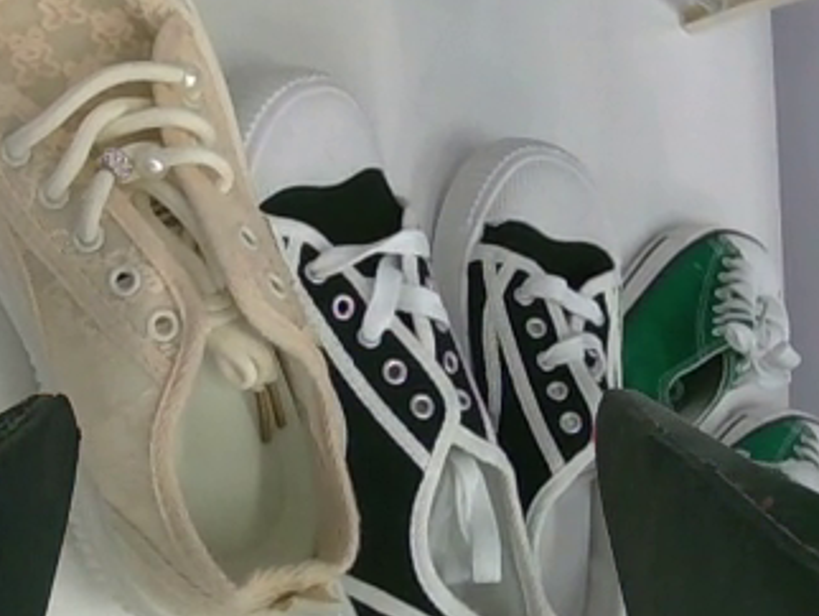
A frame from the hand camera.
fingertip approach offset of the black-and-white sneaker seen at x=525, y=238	22.7 centimetres
